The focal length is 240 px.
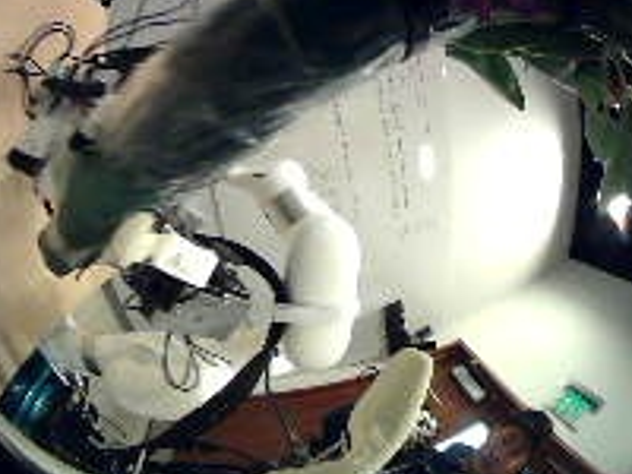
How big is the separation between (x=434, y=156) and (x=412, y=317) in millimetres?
924

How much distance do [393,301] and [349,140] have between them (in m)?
0.89

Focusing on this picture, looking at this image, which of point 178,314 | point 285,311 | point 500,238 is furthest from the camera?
point 500,238

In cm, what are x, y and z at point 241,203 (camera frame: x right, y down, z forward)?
(-35.8, -14.7, 113.1)

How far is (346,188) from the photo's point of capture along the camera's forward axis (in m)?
1.09

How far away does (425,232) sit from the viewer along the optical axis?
1.22m

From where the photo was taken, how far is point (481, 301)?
145.0 centimetres

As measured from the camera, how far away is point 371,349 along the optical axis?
1.37 metres

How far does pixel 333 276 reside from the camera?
26.4cm

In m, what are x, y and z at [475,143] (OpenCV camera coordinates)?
(0.913, -0.476, 1.112)

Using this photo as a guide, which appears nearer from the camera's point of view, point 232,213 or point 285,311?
point 285,311

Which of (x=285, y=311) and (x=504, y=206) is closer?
(x=285, y=311)

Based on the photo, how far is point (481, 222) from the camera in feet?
4.15

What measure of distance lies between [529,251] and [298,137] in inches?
71.49

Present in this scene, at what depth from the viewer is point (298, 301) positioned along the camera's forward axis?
26.6 centimetres

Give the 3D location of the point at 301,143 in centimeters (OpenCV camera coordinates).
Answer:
(-6.7, -40.5, 100.3)

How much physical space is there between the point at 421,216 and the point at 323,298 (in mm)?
1078

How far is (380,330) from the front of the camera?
4.398ft

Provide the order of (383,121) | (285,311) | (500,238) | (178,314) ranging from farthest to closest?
(500,238) → (383,121) → (285,311) → (178,314)

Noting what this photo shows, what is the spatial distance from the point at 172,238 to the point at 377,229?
3.713 ft

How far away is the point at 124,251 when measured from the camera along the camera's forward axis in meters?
0.08

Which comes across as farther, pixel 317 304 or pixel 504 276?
pixel 504 276

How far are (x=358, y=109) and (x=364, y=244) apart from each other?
2.156 ft
